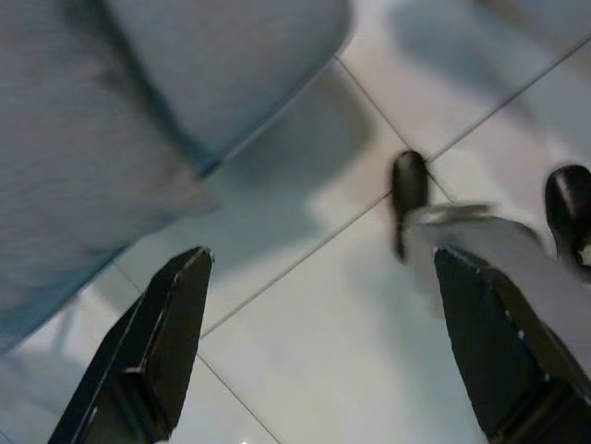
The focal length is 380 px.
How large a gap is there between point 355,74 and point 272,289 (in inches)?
16.24

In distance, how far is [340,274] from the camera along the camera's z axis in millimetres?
696

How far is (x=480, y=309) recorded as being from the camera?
0.288 ft

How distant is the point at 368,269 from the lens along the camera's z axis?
0.690 m

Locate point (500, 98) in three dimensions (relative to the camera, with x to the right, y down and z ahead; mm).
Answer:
(331, -199, 605)

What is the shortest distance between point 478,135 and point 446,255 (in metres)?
0.590

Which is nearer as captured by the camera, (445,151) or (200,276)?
(200,276)

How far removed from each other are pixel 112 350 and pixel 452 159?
0.644m

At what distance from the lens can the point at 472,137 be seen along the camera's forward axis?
2.037ft

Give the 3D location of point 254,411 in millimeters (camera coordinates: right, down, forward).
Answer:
(-87, 391, 776)

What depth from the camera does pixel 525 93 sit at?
0.602 m

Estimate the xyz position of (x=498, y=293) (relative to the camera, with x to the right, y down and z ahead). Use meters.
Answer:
(0.044, 0.016, 0.081)

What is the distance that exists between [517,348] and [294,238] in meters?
0.625

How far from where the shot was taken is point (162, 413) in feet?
0.246

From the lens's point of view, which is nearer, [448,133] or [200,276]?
[200,276]

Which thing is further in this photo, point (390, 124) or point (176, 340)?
point (390, 124)

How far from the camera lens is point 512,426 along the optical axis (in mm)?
75

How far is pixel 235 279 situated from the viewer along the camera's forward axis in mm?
727

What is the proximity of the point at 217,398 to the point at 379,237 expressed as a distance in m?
0.476

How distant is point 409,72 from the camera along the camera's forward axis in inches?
24.00

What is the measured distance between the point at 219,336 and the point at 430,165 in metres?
0.513
